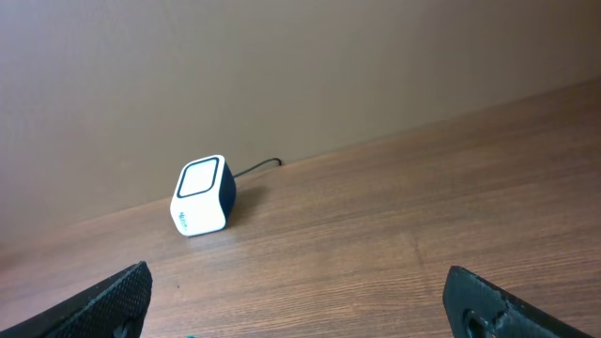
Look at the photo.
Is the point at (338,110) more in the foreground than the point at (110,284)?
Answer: No.
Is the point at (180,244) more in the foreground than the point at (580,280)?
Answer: No.
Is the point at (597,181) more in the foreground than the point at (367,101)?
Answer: Yes.
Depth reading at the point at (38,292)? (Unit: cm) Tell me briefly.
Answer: Approximately 51.5 cm.
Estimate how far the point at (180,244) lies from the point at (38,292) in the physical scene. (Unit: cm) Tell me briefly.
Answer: Around 26.4 cm.
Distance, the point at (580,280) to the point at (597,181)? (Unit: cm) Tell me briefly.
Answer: Roughly 15.5 cm in a straight line.
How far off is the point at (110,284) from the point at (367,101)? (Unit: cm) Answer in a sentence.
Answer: I get 56.2 cm.
